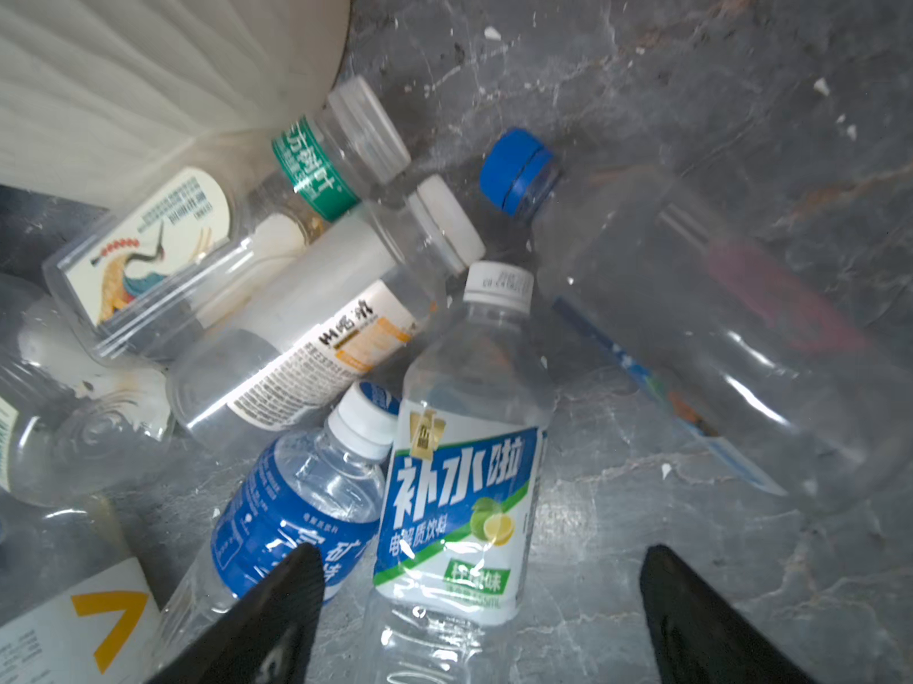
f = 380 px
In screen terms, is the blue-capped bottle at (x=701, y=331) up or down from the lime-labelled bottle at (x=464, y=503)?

up

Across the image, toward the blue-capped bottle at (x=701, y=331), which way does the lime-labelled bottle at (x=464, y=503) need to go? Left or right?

right

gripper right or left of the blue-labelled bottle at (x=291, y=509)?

right

